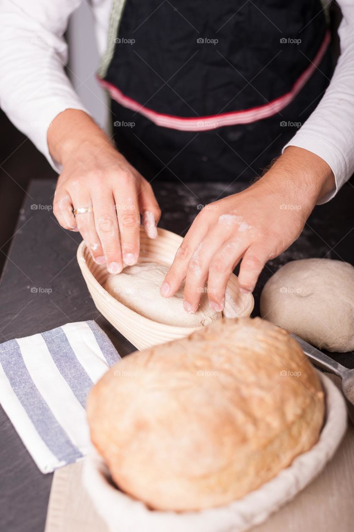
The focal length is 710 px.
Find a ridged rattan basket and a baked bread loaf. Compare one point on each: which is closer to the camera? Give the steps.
Ridged rattan basket: at (134, 320), depth ≈ 80.6 cm
Baked bread loaf: at (207, 415), depth ≈ 64.0 cm
Comparison: 64.0 < 80.6
Closer: baked bread loaf
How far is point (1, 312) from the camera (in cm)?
94.1
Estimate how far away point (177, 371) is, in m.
0.666
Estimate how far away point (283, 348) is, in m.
0.698
